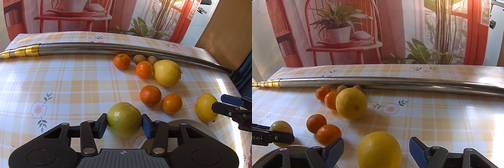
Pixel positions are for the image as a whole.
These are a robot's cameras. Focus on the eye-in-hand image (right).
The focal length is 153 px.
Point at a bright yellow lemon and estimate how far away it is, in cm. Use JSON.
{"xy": [379, 155], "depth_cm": 15.8}
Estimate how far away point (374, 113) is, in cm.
27.8
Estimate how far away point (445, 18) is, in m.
0.508
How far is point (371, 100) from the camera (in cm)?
30.8
